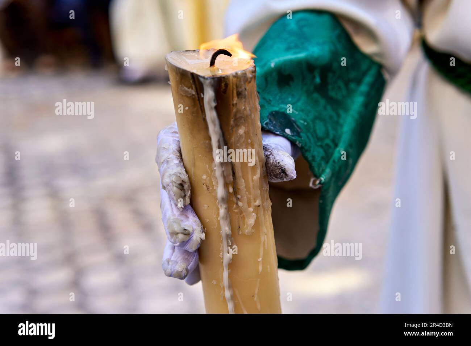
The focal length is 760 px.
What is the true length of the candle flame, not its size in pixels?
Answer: 4.2 centimetres.
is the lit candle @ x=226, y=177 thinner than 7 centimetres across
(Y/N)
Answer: Y.
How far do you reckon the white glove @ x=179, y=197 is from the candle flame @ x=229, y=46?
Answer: 12.7 centimetres.
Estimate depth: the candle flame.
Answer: 58.5 centimetres.
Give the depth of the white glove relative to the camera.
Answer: 54.6 centimetres.
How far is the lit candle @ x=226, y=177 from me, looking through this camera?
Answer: 54.8 centimetres.
